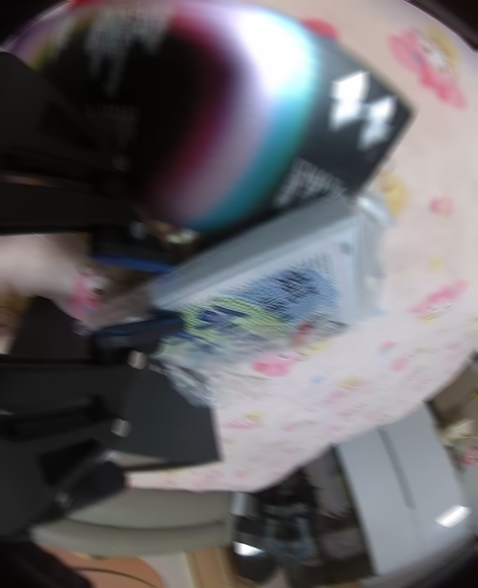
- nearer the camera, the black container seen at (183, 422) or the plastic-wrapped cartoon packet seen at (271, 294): plastic-wrapped cartoon packet
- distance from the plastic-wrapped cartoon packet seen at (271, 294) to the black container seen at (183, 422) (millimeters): 186
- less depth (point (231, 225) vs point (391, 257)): point (231, 225)
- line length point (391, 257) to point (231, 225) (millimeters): 151
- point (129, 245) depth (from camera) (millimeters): 76
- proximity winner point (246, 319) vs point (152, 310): point (152, 310)
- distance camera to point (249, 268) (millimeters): 92
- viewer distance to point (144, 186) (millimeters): 82
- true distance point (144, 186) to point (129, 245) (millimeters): 27
